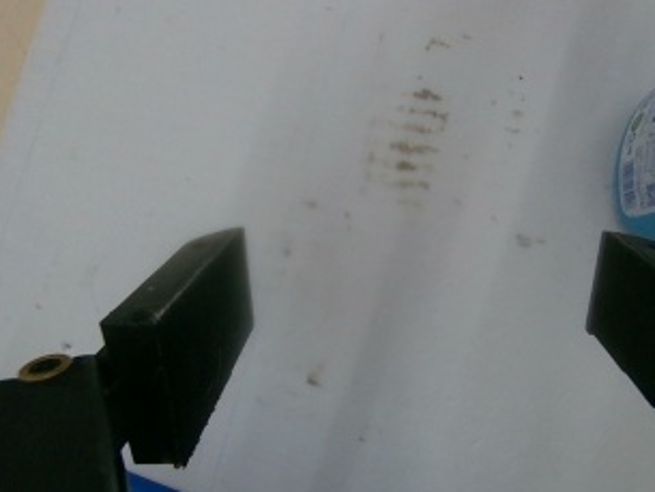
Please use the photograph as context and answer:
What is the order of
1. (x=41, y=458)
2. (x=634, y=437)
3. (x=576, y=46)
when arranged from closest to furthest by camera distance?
(x=41, y=458) < (x=634, y=437) < (x=576, y=46)

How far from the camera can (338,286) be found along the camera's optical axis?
273 mm

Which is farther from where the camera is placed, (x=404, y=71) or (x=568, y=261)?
(x=404, y=71)

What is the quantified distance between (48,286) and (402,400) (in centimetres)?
23.0

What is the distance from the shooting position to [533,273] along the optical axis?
0.253 meters

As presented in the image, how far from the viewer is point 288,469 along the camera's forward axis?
267mm

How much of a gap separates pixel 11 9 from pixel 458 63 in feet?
1.003

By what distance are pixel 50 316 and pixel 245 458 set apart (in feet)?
0.494

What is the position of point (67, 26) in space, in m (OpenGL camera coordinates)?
(-0.172, 0.147, -0.327)

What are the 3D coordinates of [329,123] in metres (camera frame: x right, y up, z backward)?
(0.002, 0.075, -0.285)

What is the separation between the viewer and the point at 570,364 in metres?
0.244

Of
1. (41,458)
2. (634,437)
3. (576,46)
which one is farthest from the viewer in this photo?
(576,46)

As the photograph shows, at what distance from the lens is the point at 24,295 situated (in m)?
0.311

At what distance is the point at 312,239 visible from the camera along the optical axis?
0.279 metres

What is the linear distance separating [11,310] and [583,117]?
0.368 meters

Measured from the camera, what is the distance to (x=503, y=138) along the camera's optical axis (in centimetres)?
26.4

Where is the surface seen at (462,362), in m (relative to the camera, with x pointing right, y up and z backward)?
(0.076, -0.065, -0.255)

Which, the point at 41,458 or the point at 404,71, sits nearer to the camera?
the point at 41,458

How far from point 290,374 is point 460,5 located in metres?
0.244

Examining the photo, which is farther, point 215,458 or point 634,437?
point 215,458

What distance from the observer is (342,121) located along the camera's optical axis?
283 mm

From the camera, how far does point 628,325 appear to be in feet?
0.277

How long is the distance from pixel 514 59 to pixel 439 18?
5.3 cm
